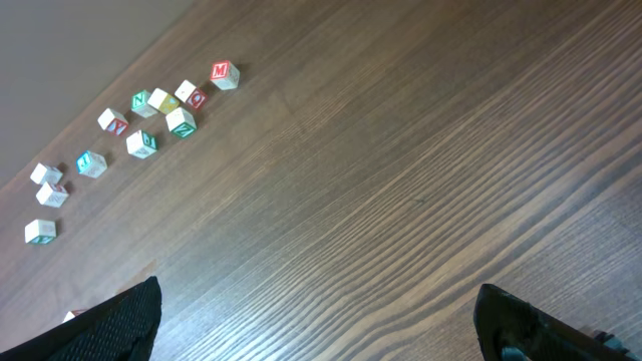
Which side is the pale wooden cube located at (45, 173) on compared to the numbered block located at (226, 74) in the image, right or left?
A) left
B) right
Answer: A
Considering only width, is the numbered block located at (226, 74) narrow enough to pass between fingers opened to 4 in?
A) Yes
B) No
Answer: A
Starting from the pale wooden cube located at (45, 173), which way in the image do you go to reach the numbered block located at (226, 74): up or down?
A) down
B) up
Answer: B
